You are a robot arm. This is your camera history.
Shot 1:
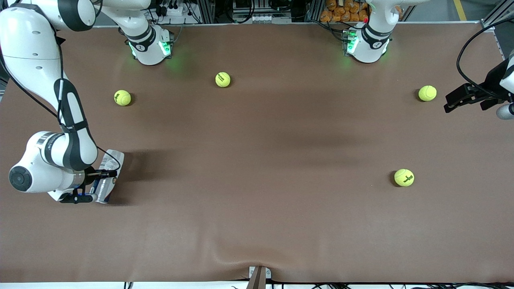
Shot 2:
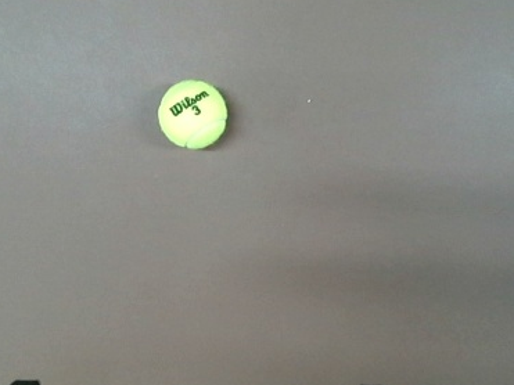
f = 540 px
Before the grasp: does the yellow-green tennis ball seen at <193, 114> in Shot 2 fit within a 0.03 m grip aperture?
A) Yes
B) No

B) No

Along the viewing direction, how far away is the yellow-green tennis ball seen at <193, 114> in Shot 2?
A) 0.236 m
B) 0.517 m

B) 0.517 m

